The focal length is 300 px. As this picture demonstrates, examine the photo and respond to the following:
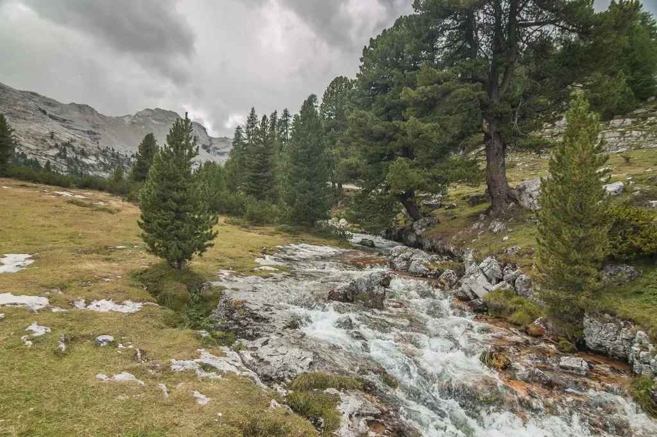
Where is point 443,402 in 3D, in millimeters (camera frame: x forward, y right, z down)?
(9164, 3499, 5595)

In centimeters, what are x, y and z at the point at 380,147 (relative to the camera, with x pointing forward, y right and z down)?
(3528, 612, -833)

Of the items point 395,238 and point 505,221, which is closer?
point 505,221

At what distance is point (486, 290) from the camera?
1653 centimetres

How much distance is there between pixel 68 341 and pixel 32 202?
31975 millimetres

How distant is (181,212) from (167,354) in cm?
866

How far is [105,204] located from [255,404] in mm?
39186

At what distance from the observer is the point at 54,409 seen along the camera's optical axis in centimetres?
598

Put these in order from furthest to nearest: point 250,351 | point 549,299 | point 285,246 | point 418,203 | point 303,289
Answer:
point 418,203 → point 285,246 → point 303,289 → point 549,299 → point 250,351

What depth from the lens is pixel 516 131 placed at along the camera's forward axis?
84.2ft

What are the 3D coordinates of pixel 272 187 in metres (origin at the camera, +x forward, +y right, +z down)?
(58.06, -10.81, -5.93)

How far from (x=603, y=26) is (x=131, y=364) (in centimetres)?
3250

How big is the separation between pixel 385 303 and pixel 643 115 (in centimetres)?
4681

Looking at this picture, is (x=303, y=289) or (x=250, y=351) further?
(x=303, y=289)

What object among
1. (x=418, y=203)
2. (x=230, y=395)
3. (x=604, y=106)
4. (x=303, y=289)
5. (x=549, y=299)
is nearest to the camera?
(x=230, y=395)

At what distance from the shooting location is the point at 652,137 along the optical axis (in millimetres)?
33625

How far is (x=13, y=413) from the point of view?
568cm

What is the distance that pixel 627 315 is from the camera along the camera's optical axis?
1068cm

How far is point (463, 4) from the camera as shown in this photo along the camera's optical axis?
2447 centimetres

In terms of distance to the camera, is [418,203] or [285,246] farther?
[418,203]

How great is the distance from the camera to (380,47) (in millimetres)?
35500

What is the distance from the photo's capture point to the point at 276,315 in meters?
12.8

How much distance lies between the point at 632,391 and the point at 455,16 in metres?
30.1
